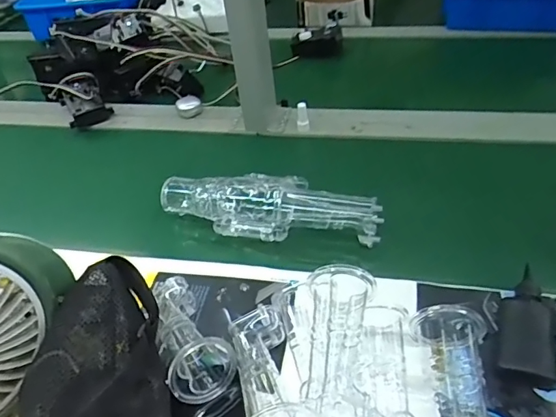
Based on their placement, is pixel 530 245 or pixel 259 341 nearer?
pixel 259 341

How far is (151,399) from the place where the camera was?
46.1 cm

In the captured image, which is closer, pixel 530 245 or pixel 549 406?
pixel 549 406

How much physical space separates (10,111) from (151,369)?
29.17 inches

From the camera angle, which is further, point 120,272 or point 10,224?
point 10,224

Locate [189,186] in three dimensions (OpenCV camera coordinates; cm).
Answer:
(-12.6, -3.2, 71.1)

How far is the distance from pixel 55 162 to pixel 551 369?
934 mm

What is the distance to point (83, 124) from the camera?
93.6 cm

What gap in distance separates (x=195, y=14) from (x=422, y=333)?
95.8 cm

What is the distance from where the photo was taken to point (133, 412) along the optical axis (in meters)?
0.45

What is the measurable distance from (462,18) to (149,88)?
713 mm

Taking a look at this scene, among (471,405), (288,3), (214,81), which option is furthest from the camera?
(288,3)

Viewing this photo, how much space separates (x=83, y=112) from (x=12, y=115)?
0.576ft

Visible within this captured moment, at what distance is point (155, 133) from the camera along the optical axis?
3.091ft

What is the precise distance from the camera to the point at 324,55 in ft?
3.58

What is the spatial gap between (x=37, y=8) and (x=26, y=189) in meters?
0.46

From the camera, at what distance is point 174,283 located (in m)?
0.56

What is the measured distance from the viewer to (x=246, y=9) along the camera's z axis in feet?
2.43

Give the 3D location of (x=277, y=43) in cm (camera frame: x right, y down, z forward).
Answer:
(-0.1, -41.9, 126.8)

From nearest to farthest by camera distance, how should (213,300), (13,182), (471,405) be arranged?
(471,405) < (213,300) < (13,182)

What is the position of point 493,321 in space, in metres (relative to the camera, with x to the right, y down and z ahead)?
(0.231, 0.121, 0.532)

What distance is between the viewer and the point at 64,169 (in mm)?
1023

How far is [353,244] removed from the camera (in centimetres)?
65.5
